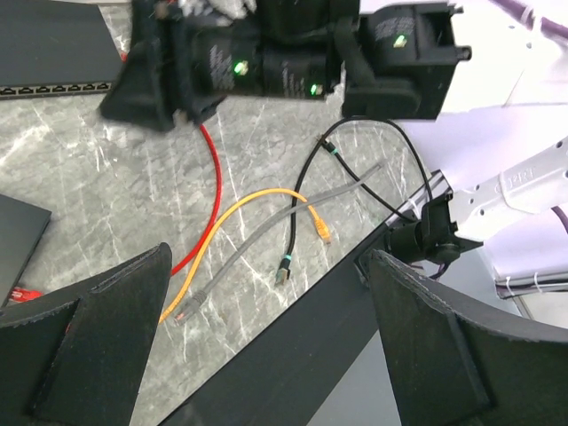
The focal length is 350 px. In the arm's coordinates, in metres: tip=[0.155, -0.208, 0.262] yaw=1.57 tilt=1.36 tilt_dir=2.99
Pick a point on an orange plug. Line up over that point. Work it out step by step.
Orange plug: pixel (321, 232)
Where the gripper would land: (131, 319)
Offset right in the picture ~ 0.239 m
Offset up in the picture ~ 0.145 m
Picture right, in the arm's axes = (cos(yaw), sin(yaw)) = (cos(1.57), sin(1.57)) = (0.001, 1.000)
Picture up, in the arm's axes = (-sin(yaw), cos(yaw)) = (-1.000, 0.001)
Move = offset right * picture right + offset up * picture up = 0.239 * (0.001, 1.000) + 0.145 * (-1.000, 0.001) = (-0.145, 0.239) m
Goal = tip + move = (0.155, -0.208) + (-0.145, 0.239) = (0.010, 0.031) m
Distance to move = sqrt((-0.145)**2 + 0.239**2) = 0.280 m
Lined up before moving (within 0.02 m)? 0.280 >= 0.02, so no
